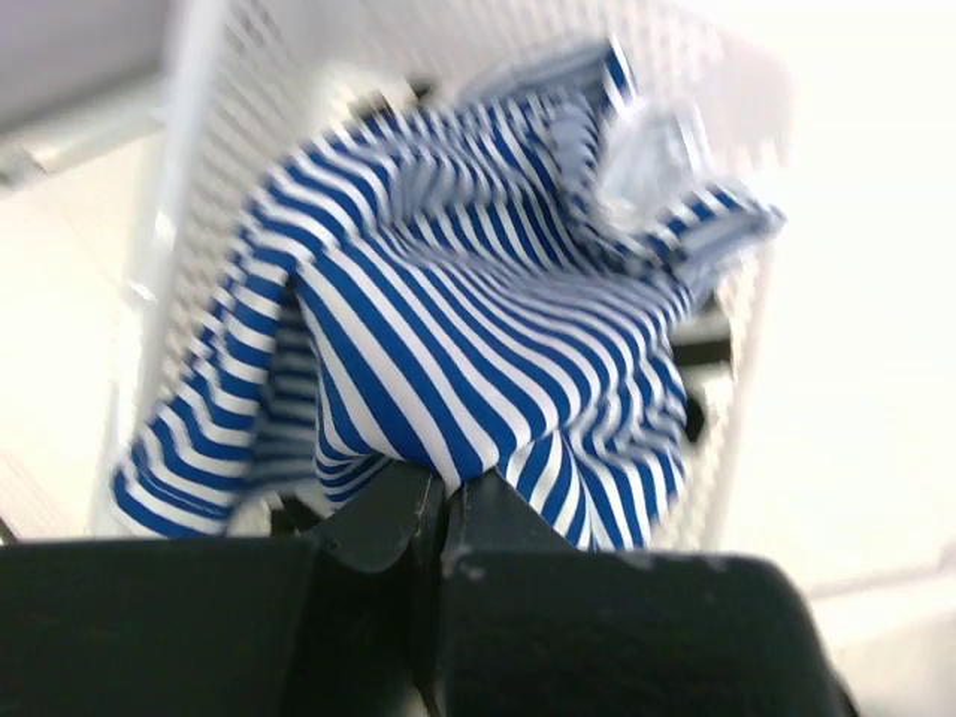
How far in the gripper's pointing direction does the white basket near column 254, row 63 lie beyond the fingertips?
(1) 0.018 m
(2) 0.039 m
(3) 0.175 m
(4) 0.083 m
3
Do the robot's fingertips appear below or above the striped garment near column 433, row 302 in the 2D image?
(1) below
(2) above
1
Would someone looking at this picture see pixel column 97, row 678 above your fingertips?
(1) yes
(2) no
2
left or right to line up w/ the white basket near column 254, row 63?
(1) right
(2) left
2
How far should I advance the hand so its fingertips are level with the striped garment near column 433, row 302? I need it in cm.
1.2 cm.
